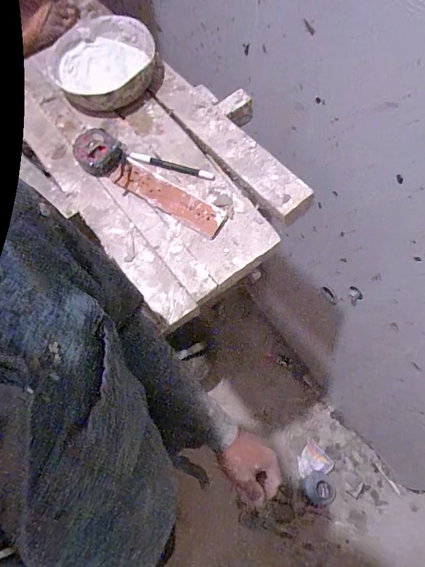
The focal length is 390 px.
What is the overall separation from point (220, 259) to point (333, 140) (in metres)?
0.333

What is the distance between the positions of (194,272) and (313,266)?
512mm

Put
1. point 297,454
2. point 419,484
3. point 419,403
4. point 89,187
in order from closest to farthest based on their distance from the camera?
point 89,187 < point 419,403 < point 419,484 < point 297,454

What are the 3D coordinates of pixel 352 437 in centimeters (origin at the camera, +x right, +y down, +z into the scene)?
(51.6, 56.9, 142.8)

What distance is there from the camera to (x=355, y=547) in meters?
1.236

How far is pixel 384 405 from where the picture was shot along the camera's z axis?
113.1 cm

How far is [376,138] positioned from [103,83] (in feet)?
1.573

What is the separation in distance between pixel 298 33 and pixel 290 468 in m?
1.307

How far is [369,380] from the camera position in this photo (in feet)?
3.716

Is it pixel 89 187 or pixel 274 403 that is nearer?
pixel 89 187

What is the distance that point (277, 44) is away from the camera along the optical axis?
0.698 m

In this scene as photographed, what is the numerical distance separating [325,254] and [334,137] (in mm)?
293

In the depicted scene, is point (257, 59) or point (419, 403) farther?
point (419, 403)

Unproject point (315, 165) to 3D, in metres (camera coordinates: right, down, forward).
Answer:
(0.209, -0.239, 0.784)

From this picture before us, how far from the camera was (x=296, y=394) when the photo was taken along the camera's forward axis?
1.504 meters

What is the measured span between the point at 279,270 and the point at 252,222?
1.799ft

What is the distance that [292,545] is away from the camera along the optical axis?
4.249ft

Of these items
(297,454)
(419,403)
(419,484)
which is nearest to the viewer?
(419,403)

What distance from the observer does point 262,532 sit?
1.335m

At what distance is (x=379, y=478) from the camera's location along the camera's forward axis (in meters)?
1.380

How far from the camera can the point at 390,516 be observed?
49.03 inches

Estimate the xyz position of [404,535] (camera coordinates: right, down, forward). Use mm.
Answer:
(590, 773, 1189)

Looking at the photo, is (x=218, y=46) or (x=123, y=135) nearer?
(x=123, y=135)
